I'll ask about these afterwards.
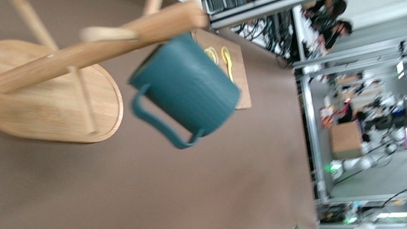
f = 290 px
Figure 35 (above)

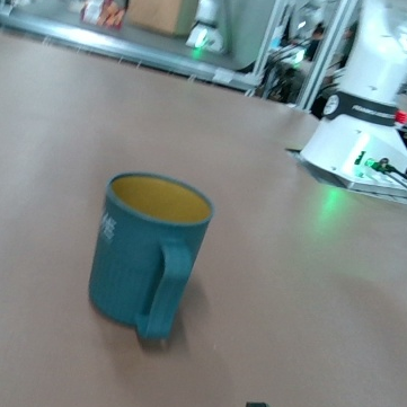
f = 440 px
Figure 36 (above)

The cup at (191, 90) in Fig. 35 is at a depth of 27.8 cm.
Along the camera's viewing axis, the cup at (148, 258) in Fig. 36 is 29.9 cm out.
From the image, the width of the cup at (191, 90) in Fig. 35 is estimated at 9.0 cm.
